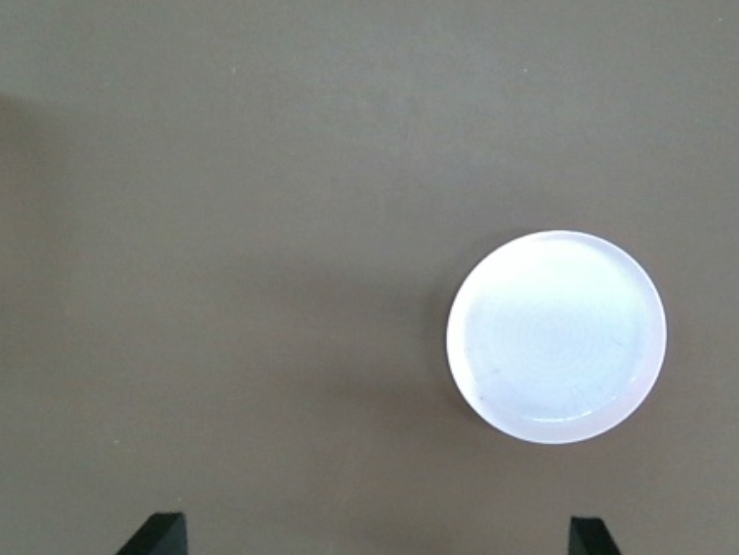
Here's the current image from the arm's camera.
1. Using depth, how far is the white round plate at (558, 337) from the spot at (501, 254)? In centimetres, please. (Use 'NOT_FOUND' if it's out of view.)
8.9 cm.
2. In three-dimensional space, how far apart are the spot at (301, 338) and the spot at (350, 135)? In centimetres, please.
18.1 cm.
